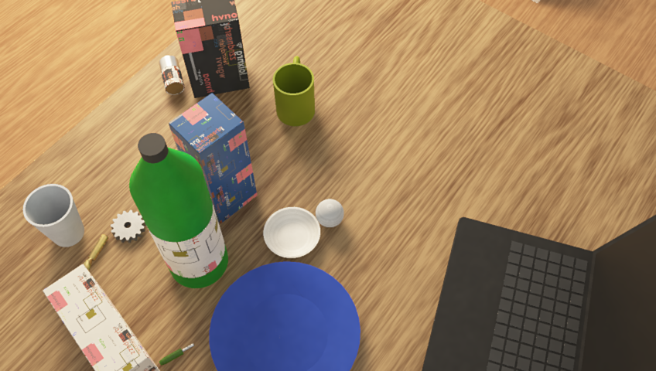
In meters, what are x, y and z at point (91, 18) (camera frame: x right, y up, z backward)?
(-0.765, 0.542, -2.216)

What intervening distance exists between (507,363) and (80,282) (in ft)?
1.900

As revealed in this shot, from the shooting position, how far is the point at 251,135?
1131 millimetres

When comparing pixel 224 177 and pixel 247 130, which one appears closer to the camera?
pixel 224 177

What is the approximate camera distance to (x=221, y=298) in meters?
0.968

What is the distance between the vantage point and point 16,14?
222.5 centimetres

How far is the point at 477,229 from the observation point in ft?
3.377

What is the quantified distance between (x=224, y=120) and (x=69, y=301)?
0.309 m

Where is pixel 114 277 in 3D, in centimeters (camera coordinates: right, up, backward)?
(-31.3, -13.4, -100.5)

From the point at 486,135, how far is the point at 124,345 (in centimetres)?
64.8

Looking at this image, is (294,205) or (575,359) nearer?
(575,359)

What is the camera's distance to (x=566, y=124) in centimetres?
114.0

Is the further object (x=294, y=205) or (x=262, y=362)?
(x=294, y=205)

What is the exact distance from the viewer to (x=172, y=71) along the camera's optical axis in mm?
1159

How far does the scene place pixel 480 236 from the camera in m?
1.023

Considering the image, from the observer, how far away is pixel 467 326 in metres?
0.953

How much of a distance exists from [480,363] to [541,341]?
0.092 m
